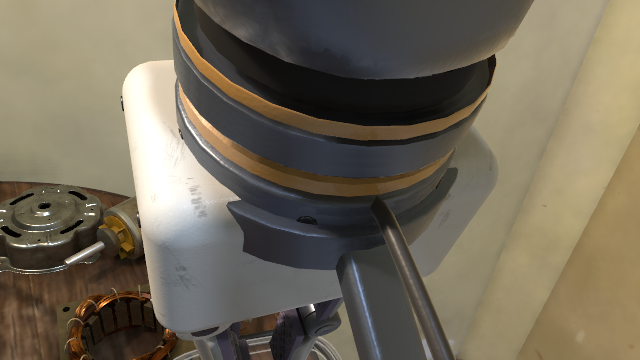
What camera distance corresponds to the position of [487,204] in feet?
2.958

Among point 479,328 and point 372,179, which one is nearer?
point 372,179

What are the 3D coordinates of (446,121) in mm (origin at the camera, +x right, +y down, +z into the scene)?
(21, -10, 82)

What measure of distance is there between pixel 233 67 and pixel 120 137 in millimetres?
601

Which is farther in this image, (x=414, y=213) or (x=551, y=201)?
(x=551, y=201)

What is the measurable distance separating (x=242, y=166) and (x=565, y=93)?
83.3cm

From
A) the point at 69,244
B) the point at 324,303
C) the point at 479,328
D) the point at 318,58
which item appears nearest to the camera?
the point at 318,58

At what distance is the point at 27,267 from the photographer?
0.472 meters

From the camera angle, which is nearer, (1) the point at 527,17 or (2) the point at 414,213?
(2) the point at 414,213

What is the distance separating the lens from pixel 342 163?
82 mm

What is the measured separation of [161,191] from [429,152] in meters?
0.050

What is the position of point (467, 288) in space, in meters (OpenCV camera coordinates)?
(0.306, 0.225, 1.032)

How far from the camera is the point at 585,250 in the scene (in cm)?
89.0

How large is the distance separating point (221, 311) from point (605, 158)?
85.9cm

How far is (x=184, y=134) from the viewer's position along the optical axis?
0.325 feet

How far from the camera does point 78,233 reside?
488 millimetres

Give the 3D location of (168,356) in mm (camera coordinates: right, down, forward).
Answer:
(-114, 132, 373)

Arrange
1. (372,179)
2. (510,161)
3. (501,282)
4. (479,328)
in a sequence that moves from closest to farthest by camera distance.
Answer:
(372,179) < (510,161) < (501,282) < (479,328)

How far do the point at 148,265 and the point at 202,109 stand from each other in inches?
1.53

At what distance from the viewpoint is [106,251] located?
47.6cm

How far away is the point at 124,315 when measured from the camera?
0.414m

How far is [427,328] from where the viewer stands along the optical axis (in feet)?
0.263

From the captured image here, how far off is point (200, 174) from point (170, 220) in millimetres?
11
